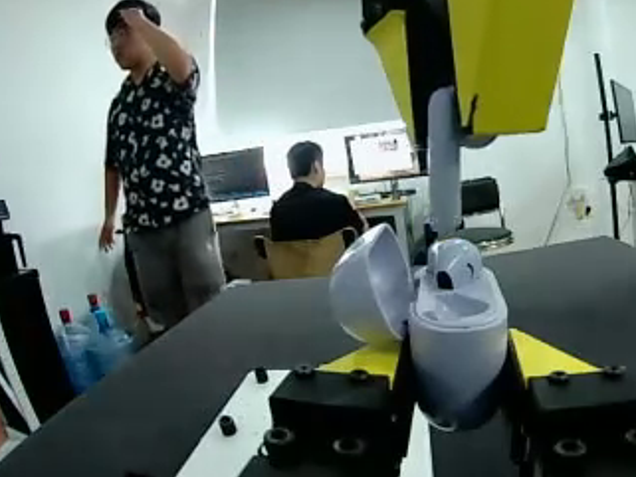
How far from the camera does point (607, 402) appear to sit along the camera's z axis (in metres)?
0.06

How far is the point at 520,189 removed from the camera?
2636mm

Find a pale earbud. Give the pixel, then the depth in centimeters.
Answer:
(442,145), 8.0 centimeters

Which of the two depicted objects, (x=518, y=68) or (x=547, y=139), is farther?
(x=547, y=139)

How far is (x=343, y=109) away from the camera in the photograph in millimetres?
2844

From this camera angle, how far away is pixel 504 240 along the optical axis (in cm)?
166.4

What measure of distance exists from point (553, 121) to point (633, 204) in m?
0.83

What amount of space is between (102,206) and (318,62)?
178.5 cm

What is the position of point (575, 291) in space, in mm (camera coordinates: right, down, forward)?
(286, 70, 408)

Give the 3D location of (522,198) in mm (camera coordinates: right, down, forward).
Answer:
(1409, -261, 2644)

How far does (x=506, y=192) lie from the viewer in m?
2.67

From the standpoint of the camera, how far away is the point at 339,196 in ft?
5.84

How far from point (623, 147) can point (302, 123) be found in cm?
221.2

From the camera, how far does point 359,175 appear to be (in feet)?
8.93

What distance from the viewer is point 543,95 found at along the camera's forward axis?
0.226 feet

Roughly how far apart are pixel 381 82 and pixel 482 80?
290.9 centimetres

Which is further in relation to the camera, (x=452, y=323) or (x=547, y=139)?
(x=547, y=139)

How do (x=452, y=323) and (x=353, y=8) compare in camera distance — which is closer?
(x=452, y=323)
